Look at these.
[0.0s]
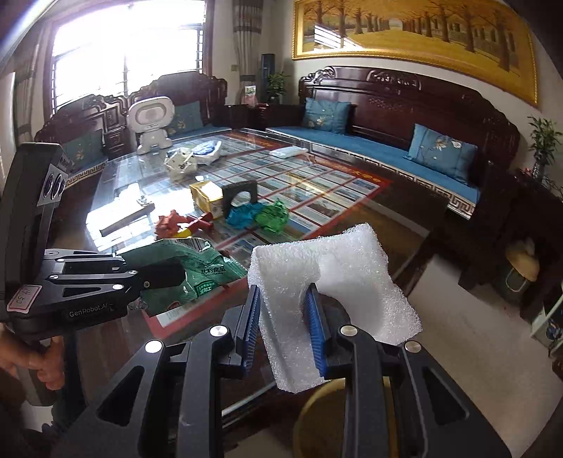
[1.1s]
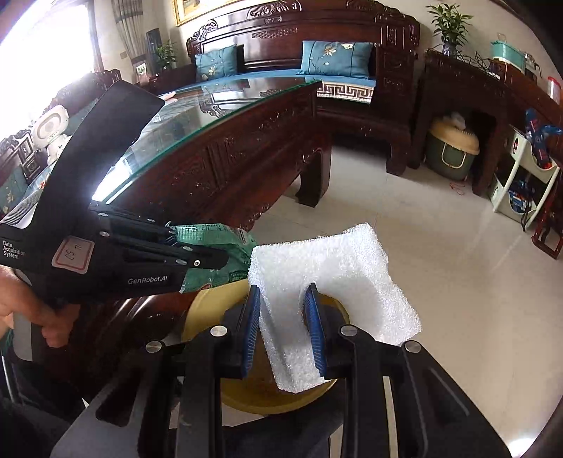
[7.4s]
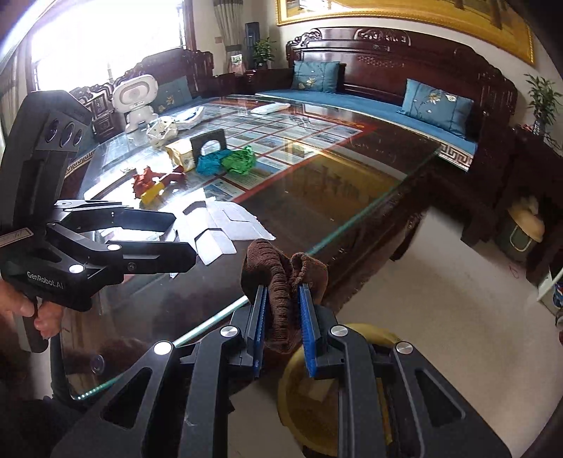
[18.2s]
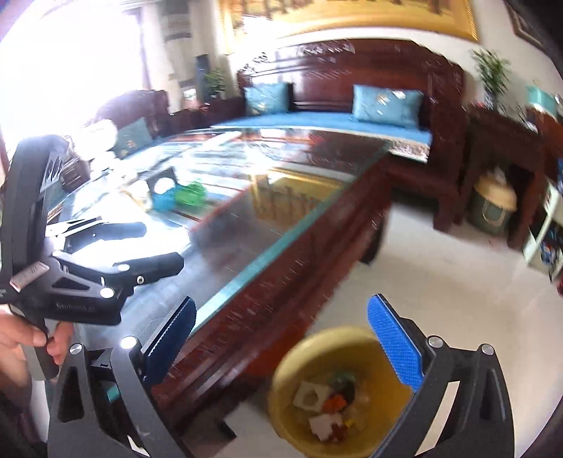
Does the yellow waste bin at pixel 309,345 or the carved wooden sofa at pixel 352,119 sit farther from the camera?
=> The more distant is the carved wooden sofa.
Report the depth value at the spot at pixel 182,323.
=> I'd estimate 9.3 cm.
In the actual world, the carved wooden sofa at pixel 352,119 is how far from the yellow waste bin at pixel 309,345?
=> Roughly 144.3 cm.
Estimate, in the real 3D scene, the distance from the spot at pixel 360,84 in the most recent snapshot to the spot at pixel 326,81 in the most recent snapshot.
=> Estimated: 30.3 cm.
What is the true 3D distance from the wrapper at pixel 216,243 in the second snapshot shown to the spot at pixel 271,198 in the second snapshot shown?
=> I get 36.3 cm.
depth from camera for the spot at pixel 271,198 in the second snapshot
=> It's roughly 52.0 cm from the lens.
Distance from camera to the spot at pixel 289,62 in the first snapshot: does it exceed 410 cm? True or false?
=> False
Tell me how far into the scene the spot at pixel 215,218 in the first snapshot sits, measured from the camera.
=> Somewhere near 40.8 cm.
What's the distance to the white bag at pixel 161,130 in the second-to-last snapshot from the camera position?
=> Estimated at 54.8 cm.
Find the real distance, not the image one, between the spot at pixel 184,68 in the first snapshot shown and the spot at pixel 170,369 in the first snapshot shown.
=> About 283.8 cm apart.
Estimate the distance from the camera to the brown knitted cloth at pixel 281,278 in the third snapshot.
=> Around 11.5 cm.
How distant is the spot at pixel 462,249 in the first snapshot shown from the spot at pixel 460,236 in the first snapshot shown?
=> I'd say 7.7 cm.
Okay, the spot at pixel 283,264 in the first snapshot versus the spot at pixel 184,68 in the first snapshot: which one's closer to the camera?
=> The spot at pixel 283,264 in the first snapshot is closest.
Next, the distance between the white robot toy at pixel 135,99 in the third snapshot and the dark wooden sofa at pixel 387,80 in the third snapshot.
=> They're about 171.9 cm apart.
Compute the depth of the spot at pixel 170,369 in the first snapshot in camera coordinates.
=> I'd say 6.0 cm.
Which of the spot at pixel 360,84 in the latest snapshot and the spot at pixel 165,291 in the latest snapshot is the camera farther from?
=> I'd go with the spot at pixel 360,84 in the latest snapshot.
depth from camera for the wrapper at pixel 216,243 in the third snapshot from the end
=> About 17.3 cm.
